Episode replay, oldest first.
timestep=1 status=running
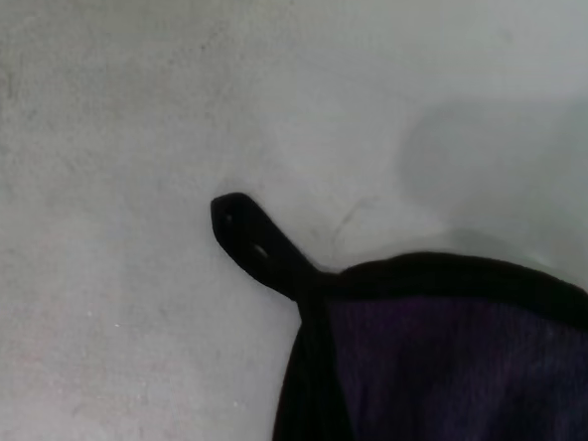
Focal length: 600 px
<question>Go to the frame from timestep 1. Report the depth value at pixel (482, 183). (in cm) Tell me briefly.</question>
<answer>In camera coordinates, pixel (482, 183) has a depth of 20.5 centimeters.</answer>
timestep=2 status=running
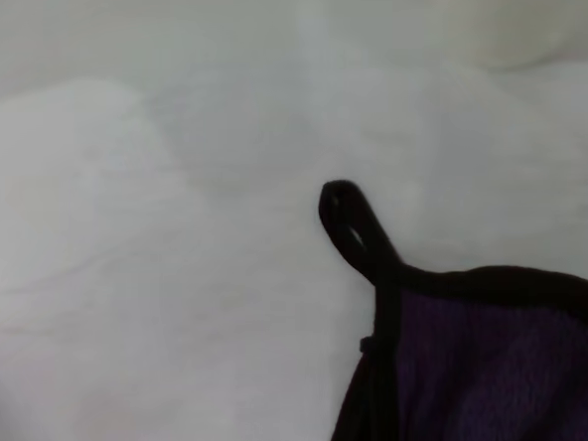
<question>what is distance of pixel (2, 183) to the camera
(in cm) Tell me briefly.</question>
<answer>From the lens, pixel (2, 183) is about 24.2 centimeters away.</answer>
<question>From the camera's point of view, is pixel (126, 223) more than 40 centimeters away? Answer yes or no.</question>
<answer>No.</answer>
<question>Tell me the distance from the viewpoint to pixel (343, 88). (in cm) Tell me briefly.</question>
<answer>Pixel (343, 88) has a depth from the camera of 23.6 centimeters.</answer>
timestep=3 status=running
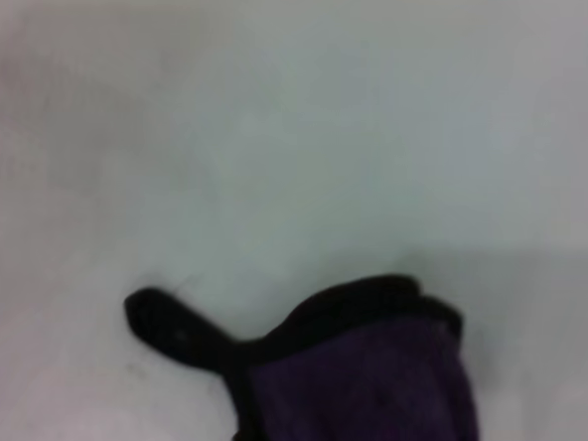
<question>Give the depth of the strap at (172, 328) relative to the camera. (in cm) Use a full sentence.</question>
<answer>Measured from the camera, the strap at (172, 328) is 21.0 centimeters away.</answer>
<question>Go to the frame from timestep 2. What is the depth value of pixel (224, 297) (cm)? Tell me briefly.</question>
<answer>The photo places pixel (224, 297) at a depth of 22.0 centimeters.</answer>
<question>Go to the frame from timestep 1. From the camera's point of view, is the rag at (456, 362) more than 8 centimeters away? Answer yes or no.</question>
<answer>Yes.</answer>
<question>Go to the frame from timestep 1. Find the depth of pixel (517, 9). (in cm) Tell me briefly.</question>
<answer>Pixel (517, 9) sits 21.5 centimeters from the camera.</answer>
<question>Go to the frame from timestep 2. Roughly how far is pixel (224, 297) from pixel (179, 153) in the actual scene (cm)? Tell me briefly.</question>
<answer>The distance from pixel (224, 297) to pixel (179, 153) is 6.0 centimeters.</answer>
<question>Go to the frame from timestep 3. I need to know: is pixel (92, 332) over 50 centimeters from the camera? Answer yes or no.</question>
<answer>No.</answer>
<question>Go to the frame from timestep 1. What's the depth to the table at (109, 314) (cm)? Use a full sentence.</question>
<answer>The distance between the lens and the table at (109, 314) is 18.9 centimeters.</answer>
